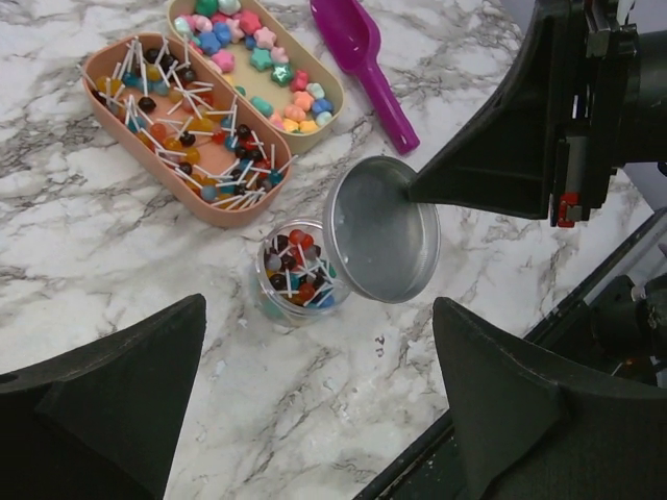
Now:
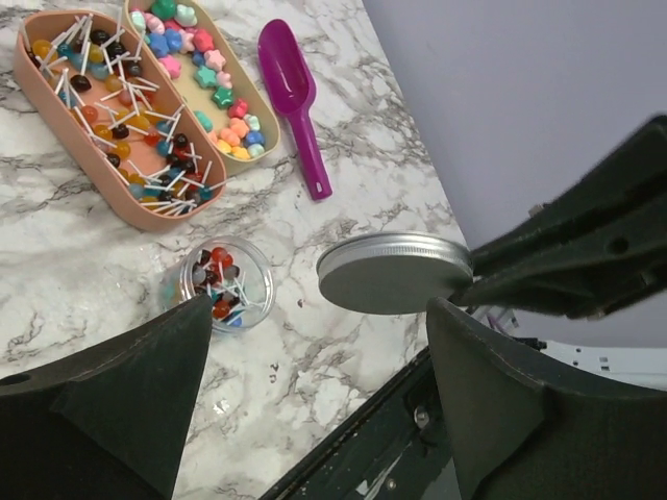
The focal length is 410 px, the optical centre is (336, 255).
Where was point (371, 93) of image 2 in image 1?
[457, 13]
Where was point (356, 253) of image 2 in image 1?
moved
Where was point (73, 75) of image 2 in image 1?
[139, 99]
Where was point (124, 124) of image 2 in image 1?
[187, 132]
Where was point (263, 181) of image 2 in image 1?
[340, 149]
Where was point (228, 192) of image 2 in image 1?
[304, 169]
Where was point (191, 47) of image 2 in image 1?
[240, 33]
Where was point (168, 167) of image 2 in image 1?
[237, 160]
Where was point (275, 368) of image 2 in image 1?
[381, 341]
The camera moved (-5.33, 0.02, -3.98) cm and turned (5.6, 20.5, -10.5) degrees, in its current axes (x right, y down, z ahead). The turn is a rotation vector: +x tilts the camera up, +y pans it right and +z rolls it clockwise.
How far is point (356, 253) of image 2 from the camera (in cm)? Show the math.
Match in image 1: it moved, so can't triangulate
Depth by eye ≈ 19.5 cm
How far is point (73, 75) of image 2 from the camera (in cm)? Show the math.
Match in image 1: (139, 99)
Lens distortion: small
Corrected for the turn = (139, 99) rotated by (-5.6, -20.5, 10.5) degrees = (-34, 53)
Parallax in x = -34 − 73 = -107 px
Pixels from centre = -34 − 336 = -370 px
Depth = (focal length × move right − pixels from centre × move ahead) / parallax = (410 × (-5.33) − (-370) × (-3.98)) / (-107) = (-2185.3 − 1472.6) / (-107) = -3657.9 / (-107) = 34.2 cm
